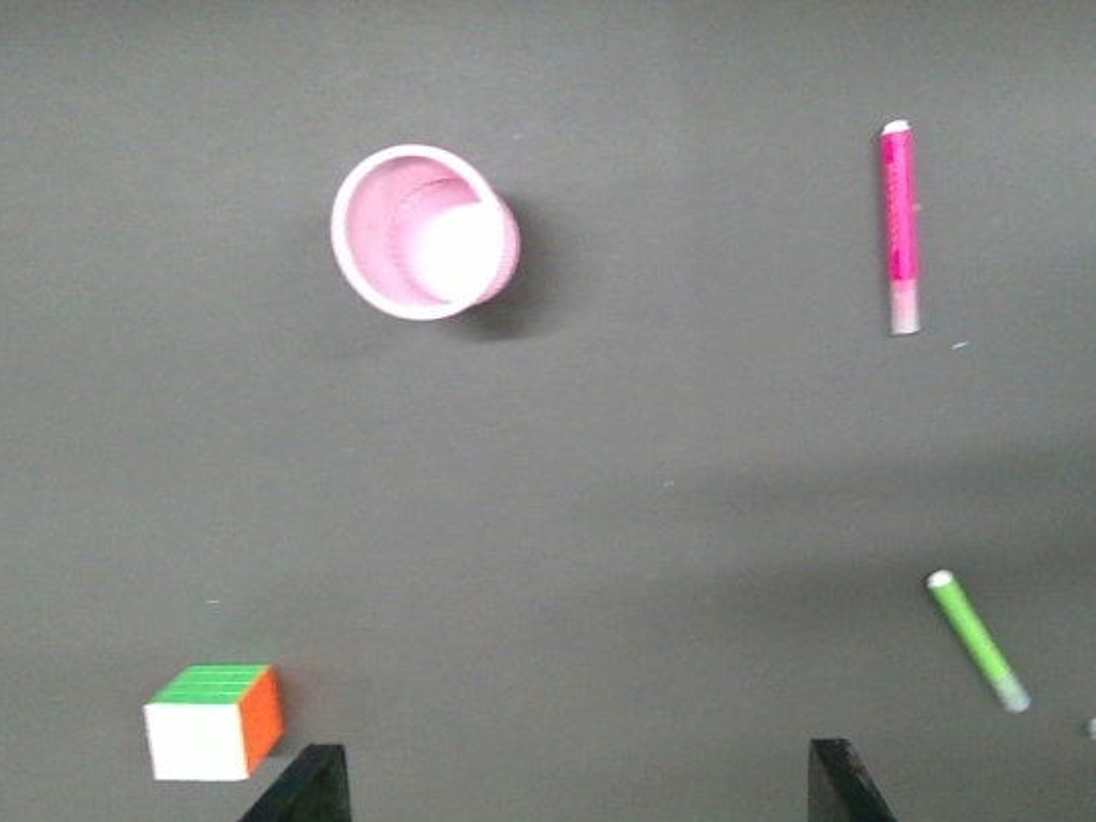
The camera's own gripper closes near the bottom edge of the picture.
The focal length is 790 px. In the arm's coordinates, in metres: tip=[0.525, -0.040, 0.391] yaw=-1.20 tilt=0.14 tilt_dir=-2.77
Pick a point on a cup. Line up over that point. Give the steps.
Cup: at (425, 230)
Going straight down, the gripper lands at: (616, 455)
Gap right in the picture ≈ -0.122 m
Gap up in the picture ≈ 0.153 m
Picture right, in the arm's axes = (cos(yaw), sin(yaw)) = (cos(-1.20), sin(-1.20)) = (0.362, -0.932)
Picture up, in the arm's axes = (-sin(yaw), cos(yaw)) = (0.932, 0.362)
Move = gap right * picture right + gap up * picture up = -0.122 * (0.362, -0.932) + 0.153 * (0.932, 0.362) = (0.098, 0.169) m
Target = tip + move = (0.525, -0.040) + (0.098, 0.169) = (0.623, 0.129) m
Length of the move = sqrt(0.098^2 + 0.169^2) = 0.195 m
Lined up before the move (within 0.02 m)? 0.195 >= 0.02, so no
